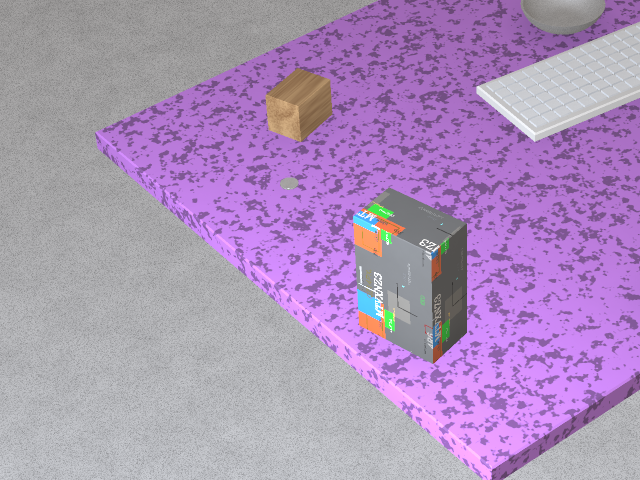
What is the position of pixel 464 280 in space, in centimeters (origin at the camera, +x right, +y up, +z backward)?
(15.5, -4.4, -178.9)

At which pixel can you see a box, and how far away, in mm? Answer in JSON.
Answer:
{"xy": [411, 274], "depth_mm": 1748}

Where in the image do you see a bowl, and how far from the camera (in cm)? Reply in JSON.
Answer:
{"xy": [563, 14], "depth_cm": 232.0}

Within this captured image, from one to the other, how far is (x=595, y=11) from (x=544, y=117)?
0.261 meters

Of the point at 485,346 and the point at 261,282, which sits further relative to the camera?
the point at 261,282

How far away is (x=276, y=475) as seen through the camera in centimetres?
292.7

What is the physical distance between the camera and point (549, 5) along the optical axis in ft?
7.651

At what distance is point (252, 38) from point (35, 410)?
4.183 ft

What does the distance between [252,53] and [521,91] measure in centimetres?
186.1

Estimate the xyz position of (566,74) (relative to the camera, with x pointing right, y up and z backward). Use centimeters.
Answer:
(32.4, 21.7, -218.5)

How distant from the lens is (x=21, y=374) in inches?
124.39

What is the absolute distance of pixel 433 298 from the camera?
5.738 ft

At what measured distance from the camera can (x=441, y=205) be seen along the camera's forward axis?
2018mm

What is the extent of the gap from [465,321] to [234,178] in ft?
1.325

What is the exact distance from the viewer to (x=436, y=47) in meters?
2.282

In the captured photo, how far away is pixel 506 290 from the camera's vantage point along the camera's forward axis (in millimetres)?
1894

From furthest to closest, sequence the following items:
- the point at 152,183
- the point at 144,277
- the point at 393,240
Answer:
the point at 144,277 > the point at 152,183 > the point at 393,240

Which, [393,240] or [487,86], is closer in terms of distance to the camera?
[393,240]

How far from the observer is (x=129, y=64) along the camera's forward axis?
3.950 meters
